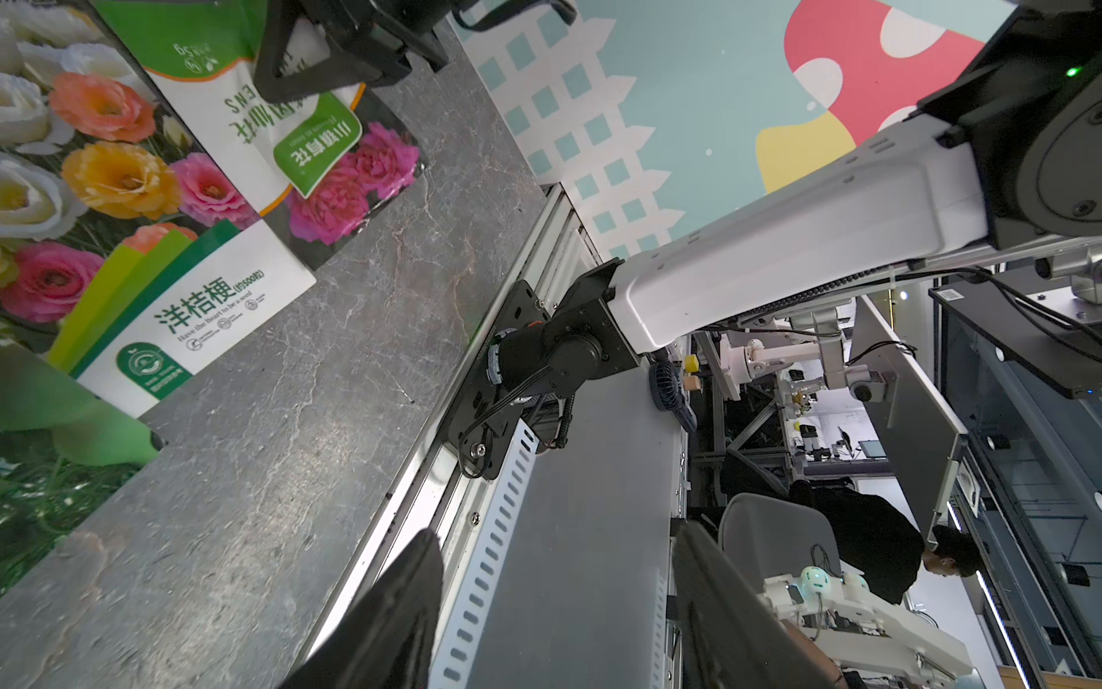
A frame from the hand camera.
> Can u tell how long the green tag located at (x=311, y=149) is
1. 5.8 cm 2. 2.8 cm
1
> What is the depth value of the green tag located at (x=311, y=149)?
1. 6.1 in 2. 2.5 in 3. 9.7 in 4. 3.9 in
3
